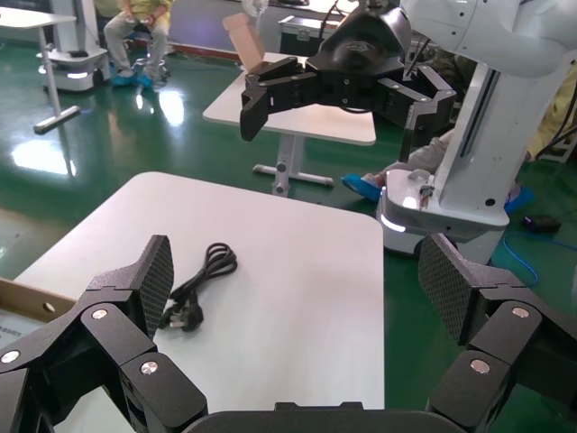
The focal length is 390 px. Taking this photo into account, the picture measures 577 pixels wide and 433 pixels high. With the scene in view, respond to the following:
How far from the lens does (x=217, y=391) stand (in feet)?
1.620

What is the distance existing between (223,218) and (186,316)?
0.278m

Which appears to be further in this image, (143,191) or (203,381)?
(143,191)

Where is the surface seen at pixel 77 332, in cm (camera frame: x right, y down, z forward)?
(-5.7, 3.1, 10.3)

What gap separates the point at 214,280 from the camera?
2.163ft

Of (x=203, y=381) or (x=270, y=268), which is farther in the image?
(x=270, y=268)

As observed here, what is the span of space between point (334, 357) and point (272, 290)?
154 mm

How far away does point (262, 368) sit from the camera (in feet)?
1.743

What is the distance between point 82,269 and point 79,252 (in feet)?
0.152

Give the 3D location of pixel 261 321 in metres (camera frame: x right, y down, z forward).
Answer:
(-0.043, 0.162, 0.600)

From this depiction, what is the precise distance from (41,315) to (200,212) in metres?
0.357

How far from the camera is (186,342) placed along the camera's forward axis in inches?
21.66

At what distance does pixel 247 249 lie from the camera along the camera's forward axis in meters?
0.735

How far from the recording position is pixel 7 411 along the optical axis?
0.245 feet

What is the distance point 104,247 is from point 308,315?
0.380 meters

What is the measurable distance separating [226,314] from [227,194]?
0.348 meters

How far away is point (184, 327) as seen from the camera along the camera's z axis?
22.02 inches

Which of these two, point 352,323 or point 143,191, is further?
point 143,191

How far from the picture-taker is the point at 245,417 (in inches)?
2.80

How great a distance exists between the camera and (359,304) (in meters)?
0.655

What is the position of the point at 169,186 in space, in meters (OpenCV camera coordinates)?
(-0.273, -0.069, 0.882)
